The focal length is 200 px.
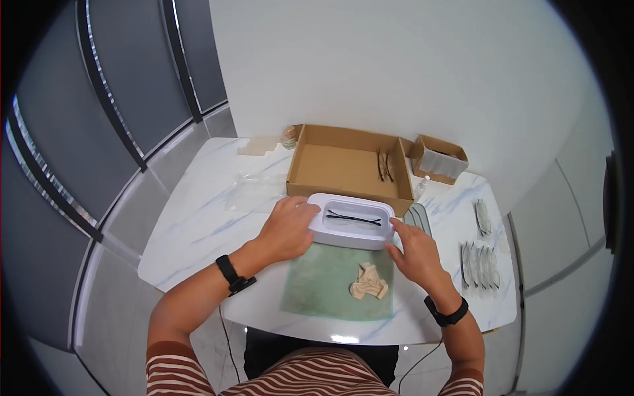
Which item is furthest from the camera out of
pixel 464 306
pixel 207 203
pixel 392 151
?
pixel 392 151

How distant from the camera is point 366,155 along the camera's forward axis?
660 millimetres

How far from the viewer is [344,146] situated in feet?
2.194

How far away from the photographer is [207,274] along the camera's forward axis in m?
0.301

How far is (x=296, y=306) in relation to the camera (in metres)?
0.402

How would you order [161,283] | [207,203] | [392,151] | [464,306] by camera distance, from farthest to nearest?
[392,151], [207,203], [161,283], [464,306]

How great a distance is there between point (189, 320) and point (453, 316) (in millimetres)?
443

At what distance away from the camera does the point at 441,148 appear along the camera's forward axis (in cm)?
57.2

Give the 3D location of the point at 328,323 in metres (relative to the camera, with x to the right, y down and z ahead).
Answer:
(0.041, 0.259, 0.378)

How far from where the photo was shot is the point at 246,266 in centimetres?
32.4

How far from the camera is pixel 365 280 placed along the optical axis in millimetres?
412

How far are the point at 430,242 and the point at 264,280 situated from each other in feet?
1.172

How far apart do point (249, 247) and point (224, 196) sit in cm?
27.4

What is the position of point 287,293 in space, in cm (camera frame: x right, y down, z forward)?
(-4.9, 20.4, 41.8)

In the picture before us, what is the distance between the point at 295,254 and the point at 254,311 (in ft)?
0.578

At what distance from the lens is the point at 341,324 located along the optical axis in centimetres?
37.4

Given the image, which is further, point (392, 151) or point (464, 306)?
point (392, 151)

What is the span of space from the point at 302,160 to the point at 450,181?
520 millimetres

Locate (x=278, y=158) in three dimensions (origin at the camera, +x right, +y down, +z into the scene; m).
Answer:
(-0.103, -0.145, 0.664)

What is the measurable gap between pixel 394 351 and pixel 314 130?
75.5cm

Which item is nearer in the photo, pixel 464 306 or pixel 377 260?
pixel 464 306

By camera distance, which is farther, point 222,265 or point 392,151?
point 392,151

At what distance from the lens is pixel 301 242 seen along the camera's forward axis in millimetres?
371
